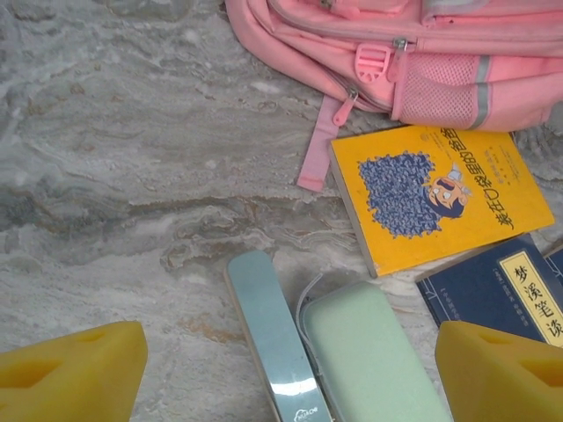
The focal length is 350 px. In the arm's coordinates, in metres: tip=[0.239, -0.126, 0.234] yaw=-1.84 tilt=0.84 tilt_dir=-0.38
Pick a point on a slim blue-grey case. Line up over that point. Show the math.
Slim blue-grey case: at (274, 344)
Where the gripper would land: (262, 348)
Gap right in the image ≈ 0.007 m
Gap up in the image ≈ 0.003 m
Image right, in the arm's axes = (cos(yaw), sin(yaw)) = (cos(-1.84), sin(-1.84)) = (-0.266, -0.964)
Image up, in the arm's axes = (-sin(yaw), cos(yaw)) = (0.964, -0.266)
Move = gap right × image right + gap up × image up = 0.007 × (-0.266, -0.964) + 0.003 × (0.964, -0.266) = (0.001, -0.008) m
Goal = tip + move = (0.239, -0.126) + (0.001, -0.008) = (0.240, -0.134) m
Length of the move = √(0.001² + (-0.008)²) = 0.008 m
Lined up already (within 0.02 m)? 0.008 < 0.02, so yes
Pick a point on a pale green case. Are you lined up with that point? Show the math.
Pale green case: at (369, 352)
Where the gripper would land: (262, 348)
Gap right in the image ≈ 0.082 m
Gap up in the image ≈ -0.002 m
Image right, in the arm's axes = (cos(yaw), sin(yaw)) = (cos(-1.84), sin(-1.84)) = (-0.266, -0.964)
Image up, in the arm's axes = (-sin(yaw), cos(yaw)) = (0.964, -0.266)
Move = gap right × image right + gap up × image up = 0.082 × (-0.266, -0.964) + (-0.002) × (0.964, -0.266) = (-0.024, -0.079) m
Goal = tip + move = (0.239, -0.126) + (-0.024, -0.079) = (0.215, -0.205) m
Length of the move = √((-0.024)² + (-0.079)²) = 0.083 m
Lined up (within 0.02 m)? 0.083 ≥ 0.02, so no
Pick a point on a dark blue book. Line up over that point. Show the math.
Dark blue book: at (501, 291)
Where the gripper would land: (262, 348)
Gap right in the image ≈ 0.229 m
Gap up in the image ≈ 0.052 m
Image right, in the arm's axes = (cos(yaw), sin(yaw)) = (cos(-1.84), sin(-1.84)) = (-0.266, -0.964)
Image up, in the arm's axes = (-sin(yaw), cos(yaw)) = (0.964, -0.266)
Move = gap right × image right + gap up × image up = 0.229 × (-0.266, -0.964) + 0.052 × (0.964, -0.266) = (-0.011, -0.235) m
Goal = tip + move = (0.239, -0.126) + (-0.011, -0.235) = (0.228, -0.361) m
Length of the move = √((-0.011)² + (-0.235)²) = 0.235 m
Lined up already (within 0.02 m)? 0.235 ≥ 0.02, so no
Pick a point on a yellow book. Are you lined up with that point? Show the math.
Yellow book: at (435, 194)
Where the gripper would land: (262, 348)
Gap right in the image ≈ 0.174 m
Gap up in the image ≈ 0.147 m
Image right, in the arm's axes = (cos(yaw), sin(yaw)) = (cos(-1.84), sin(-1.84)) = (-0.266, -0.964)
Image up, in the arm's axes = (-sin(yaw), cos(yaw)) = (0.964, -0.266)
Move = gap right × image right + gap up × image up = 0.174 × (-0.266, -0.964) + 0.147 × (0.964, -0.266) = (0.095, -0.207) m
Goal = tip + move = (0.239, -0.126) + (0.095, -0.207) = (0.334, -0.333) m
Length of the move = √(0.095² + (-0.207)²) = 0.228 m
Lined up (within 0.02 m)? 0.228 ≥ 0.02, so no
